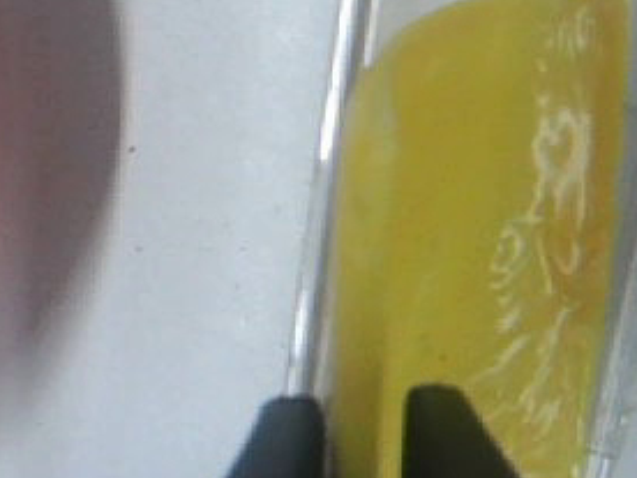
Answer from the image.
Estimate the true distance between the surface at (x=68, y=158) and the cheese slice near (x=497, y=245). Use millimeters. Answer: Around 78 millimeters.
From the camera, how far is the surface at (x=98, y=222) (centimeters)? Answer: Depth: 19 centimeters.
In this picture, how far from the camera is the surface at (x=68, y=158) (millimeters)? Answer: Roughly 189 millimeters from the viewpoint.
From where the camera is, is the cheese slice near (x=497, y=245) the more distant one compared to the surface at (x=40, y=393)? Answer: No
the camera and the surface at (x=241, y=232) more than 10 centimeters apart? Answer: Yes
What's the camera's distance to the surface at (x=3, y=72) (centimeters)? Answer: It's about 18 centimeters away.
